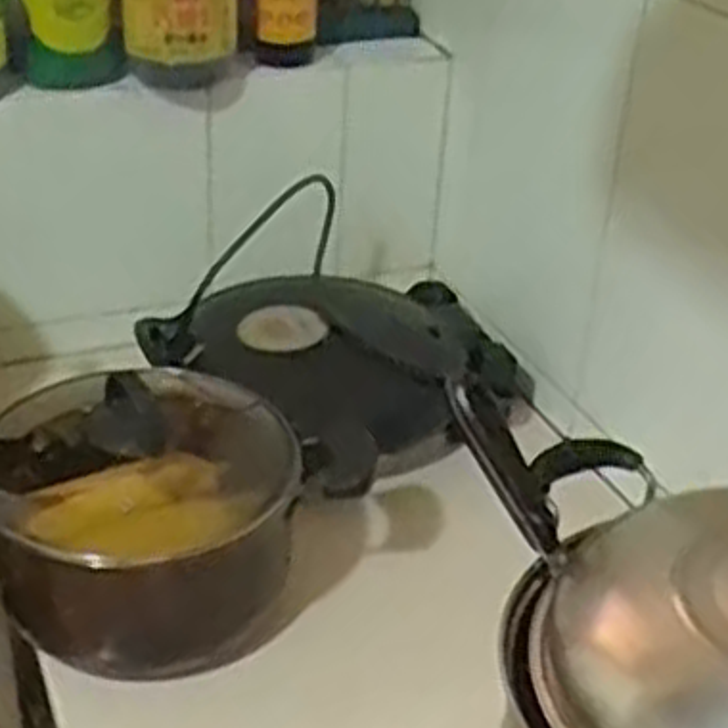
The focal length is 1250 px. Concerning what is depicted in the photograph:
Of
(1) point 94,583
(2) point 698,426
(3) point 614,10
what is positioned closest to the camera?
(1) point 94,583

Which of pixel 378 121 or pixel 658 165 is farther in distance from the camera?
pixel 378 121

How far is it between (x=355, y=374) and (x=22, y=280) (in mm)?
341

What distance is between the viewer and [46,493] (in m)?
0.973

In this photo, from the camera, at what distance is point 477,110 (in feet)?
4.253

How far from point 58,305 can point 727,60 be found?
674 mm

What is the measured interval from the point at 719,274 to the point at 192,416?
1.420 ft

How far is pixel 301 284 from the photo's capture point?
1.174 metres

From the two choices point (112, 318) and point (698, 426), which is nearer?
point (698, 426)

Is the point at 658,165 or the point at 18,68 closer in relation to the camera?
the point at 658,165

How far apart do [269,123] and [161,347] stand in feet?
0.910

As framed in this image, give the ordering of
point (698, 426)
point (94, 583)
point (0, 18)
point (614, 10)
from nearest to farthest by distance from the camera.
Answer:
point (94, 583) < point (698, 426) < point (0, 18) < point (614, 10)

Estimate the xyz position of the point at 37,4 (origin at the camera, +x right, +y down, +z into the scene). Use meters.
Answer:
(-0.290, -0.320, 1.094)

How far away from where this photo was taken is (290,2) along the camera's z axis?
120.4 cm

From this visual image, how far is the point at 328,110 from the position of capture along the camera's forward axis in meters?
1.263

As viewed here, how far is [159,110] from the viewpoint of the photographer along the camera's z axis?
3.878ft

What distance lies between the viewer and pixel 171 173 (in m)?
1.227

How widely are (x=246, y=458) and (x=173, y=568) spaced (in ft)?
0.776

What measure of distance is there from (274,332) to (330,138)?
26.0cm

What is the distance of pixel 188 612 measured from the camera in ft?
2.928

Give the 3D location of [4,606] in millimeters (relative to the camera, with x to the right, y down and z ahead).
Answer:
(-332, 225, 1129)

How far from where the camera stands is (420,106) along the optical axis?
4.227ft

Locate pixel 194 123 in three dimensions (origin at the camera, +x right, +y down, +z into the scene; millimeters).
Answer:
(-165, -234, 1209)
